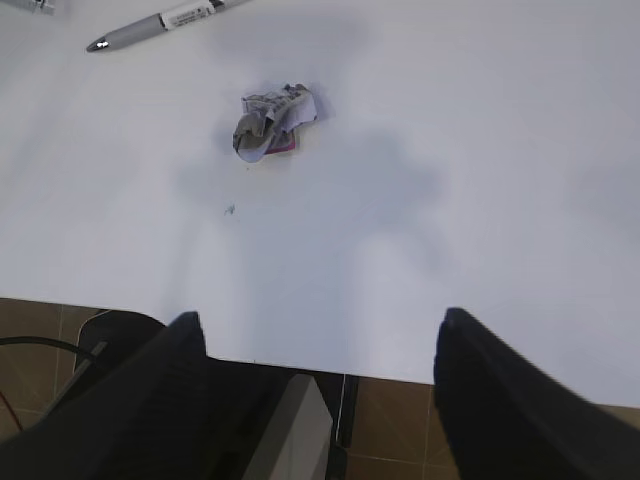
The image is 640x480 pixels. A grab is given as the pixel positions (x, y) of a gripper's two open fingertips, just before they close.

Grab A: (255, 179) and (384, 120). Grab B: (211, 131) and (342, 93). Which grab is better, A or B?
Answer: B

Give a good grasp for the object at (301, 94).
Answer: [[211, 145], [343, 99]]

